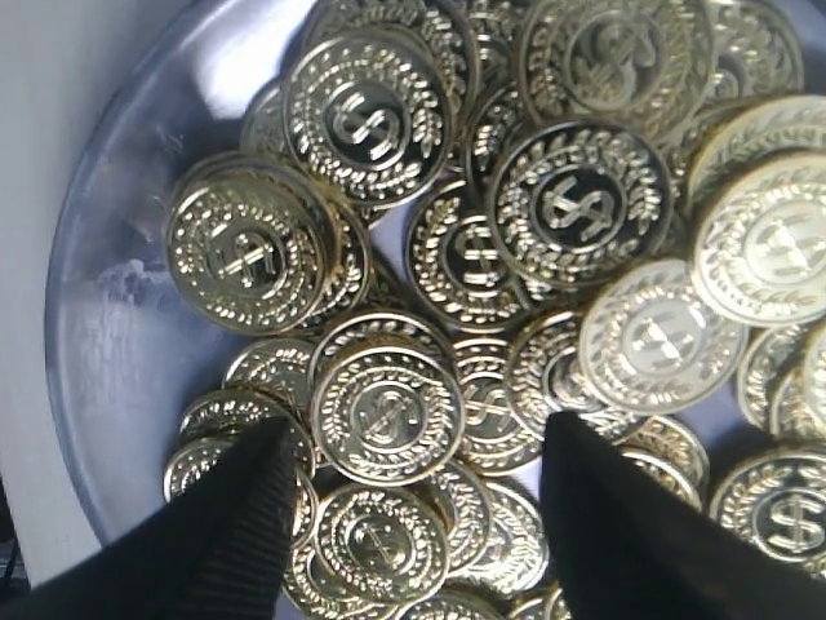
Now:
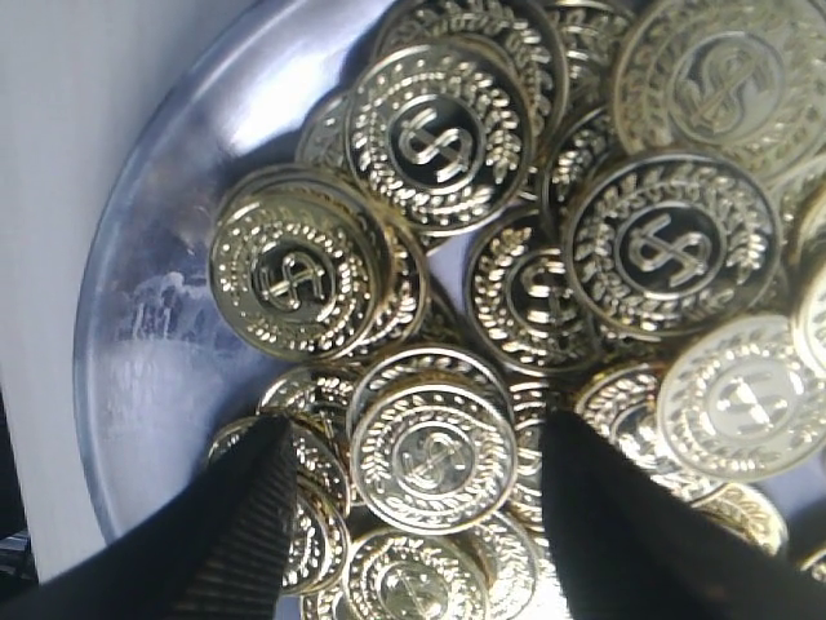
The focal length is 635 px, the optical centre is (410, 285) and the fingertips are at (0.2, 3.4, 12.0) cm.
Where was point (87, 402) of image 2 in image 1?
[60, 386]
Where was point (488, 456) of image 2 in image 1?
[437, 409]
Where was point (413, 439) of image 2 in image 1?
[368, 399]
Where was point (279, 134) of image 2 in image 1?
[223, 124]
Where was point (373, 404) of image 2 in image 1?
[329, 369]
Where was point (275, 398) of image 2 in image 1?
[239, 371]
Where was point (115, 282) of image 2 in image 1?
[79, 271]
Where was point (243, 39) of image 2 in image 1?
[184, 36]
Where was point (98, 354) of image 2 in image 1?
[68, 340]
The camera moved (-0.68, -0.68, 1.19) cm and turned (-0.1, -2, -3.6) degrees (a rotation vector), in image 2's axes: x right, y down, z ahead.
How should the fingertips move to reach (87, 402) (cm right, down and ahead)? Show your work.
Match in image 1: (60, 386)
Lens distortion: small
With the camera's turn undone = (60, 386) rotated by (0.1, 2, 3.6) degrees = (83, 362)
Disparity in y = 362 - 402 = -40 px
Pixels from centre = 362 - 285 = 77 px
Depth = (focal length * move down - pixels from centre * move ahead) / disparity = (635 * (-0.68) - 77 * 1.19) / (-40) = (-431.8 - 91.63) / (-40) = -523.43 / (-40) = 13.1 cm
Right of the camera = (x - centre x) * depth / focal length = (87 - 410) * 13.1 / 635 = -6.7 cm
Down from the camera = (y - centre y) * depth / focal length = (402 - 285) * 13.1 / 635 = 2.4 cm
Offset = (right, down, depth) - fingertips = (-6.7, 2.4, 13.1) - (0.2, 3.4, 12.0) = (-6.9, -1.0, 1.1) cm
Between the fingers? no
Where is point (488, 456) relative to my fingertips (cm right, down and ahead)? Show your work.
Match in image 1: (437, 409)
Lens distortion: small
With the camera's turn undone = (437, 409) rotated by (0.1, 2, 3.6) degrees = (451, 410)
Disparity in y = 410 - 456 = -46 px
Pixels from centre = 410 - 285 = 125 px
Depth = (focal length * move down - pixels from centre * move ahead) / disparity = (635 * (-0.68) - 125 * 1.19) / (-46) = (-431.8 - 148.75) / (-46) = -580.55 / (-46) = 12.6 cm
Right of the camera = (x - centre x) * depth / focal length = (488 - 410) * 12.6 / 635 = 1.5 cm
Down from the camera = (y - centre y) * depth / focal length = (456 - 285) * 12.6 / 635 = 3.4 cm
Offset = (right, down, depth) - fingertips = (1.5, 3.4, 12.6) - (0.2, 3.4, 12.0) = (1.3, 0.0, 0.6) cm
Between the fingers? maybe
